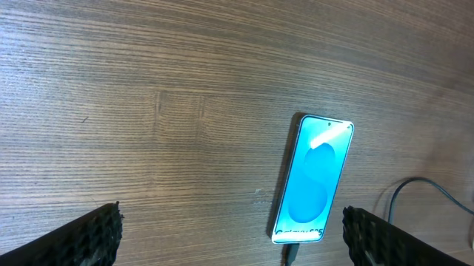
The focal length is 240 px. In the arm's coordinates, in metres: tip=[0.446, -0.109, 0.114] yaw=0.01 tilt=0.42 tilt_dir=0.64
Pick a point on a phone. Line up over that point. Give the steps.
Phone: at (323, 137)
Spot straight below the gripper: (187, 143)
Gap right in the image ≈ 0.140 m
Gap up in the image ≈ -0.002 m
Image right, in the arm's axes = (cos(yaw), sin(yaw)) = (cos(0.01), sin(0.01)) = (1.000, 0.010)
Image up, in the arm's axes = (-sin(yaw), cos(yaw)) = (-0.010, 1.000)
Move = gap right · image right + gap up · image up = 0.140 · (1.000, 0.010) + (-0.002) · (-0.010, 1.000) = (0.140, -0.001) m
New position = tip + move = (0.446, -0.109) + (0.140, -0.001) = (0.586, -0.110) m
Distance to move = √(0.140² + (-0.001)²) = 0.140 m
Already lined up (within 0.02 m)? 0.140 ≥ 0.02, so no
